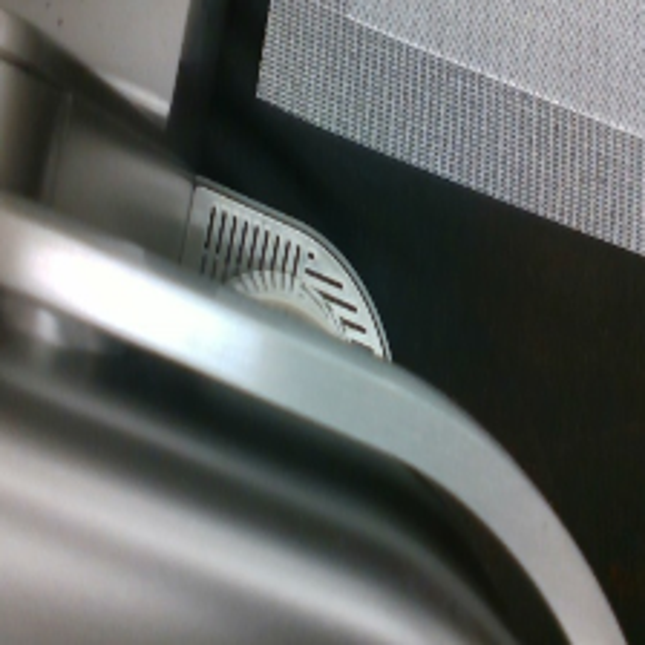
1. Estimate the camera's range to the point at (x=473, y=116). (Unit: centimeters) Leave out the unit.
39.3
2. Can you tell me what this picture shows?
It's a tilted close-up of a curved, shiny silver rim in front of a light, rounded piece with dark slots, with a dark surface and a grey woven-looking material beyond.
3. closer one? the surface at (x=220, y=329) / the surface at (x=436, y=27)
surface at (x=220, y=329)
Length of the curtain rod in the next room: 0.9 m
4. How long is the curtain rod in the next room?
The curtain rod in the next room is 0.9 m long.
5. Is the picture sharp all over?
No, it looks soft and grainy, and the shiny metal nearest the camera is blurry.
6. Please tell me the depth of the surface at (x=352, y=410) as seen from the camera. (Unit: centimeters) Leave out the unit.
9.8
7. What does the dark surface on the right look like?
A plain, black or very dark brown surface
